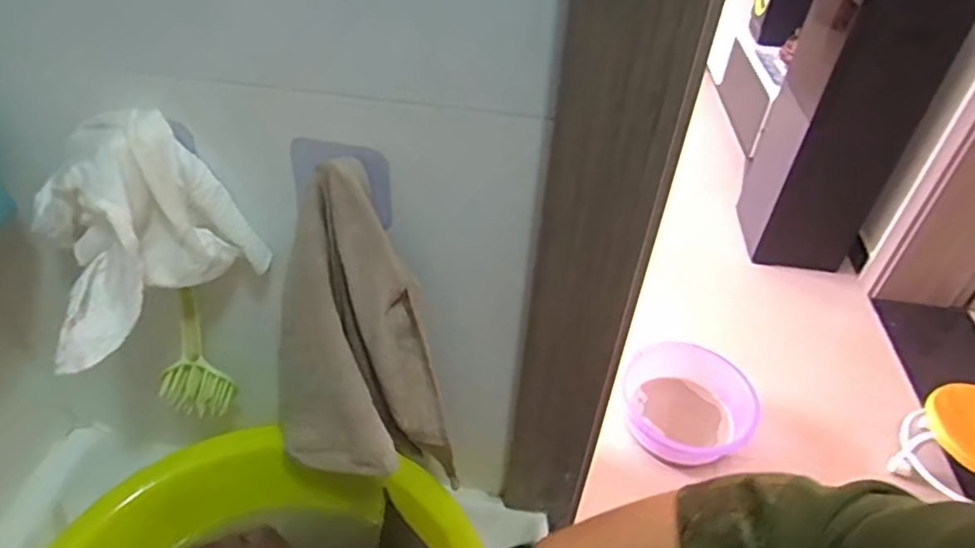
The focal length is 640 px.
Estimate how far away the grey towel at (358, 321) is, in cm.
42.8
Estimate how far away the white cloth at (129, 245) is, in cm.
38.2
